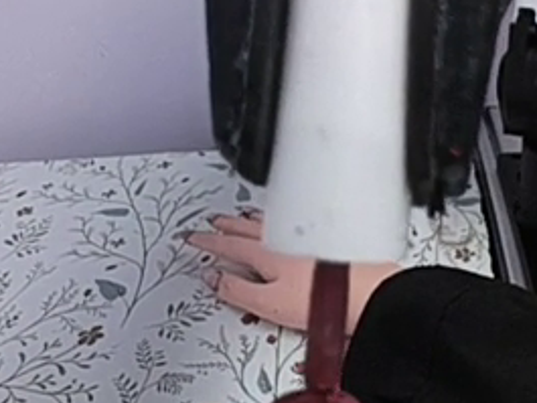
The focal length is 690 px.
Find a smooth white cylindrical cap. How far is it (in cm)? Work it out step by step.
Pixel: (339, 201)
Opposite edges: (280, 106), (405, 120)
Span in the image = √((405 - 280)² + (120 - 106)²) = 126 px
True span ≈ 1.3 cm
Distance from the camera = focal length · true span / span in the image = 690 · 1.3 / 126 = 7.1 cm
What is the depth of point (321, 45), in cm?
6.9
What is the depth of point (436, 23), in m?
0.067
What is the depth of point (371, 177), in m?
0.069
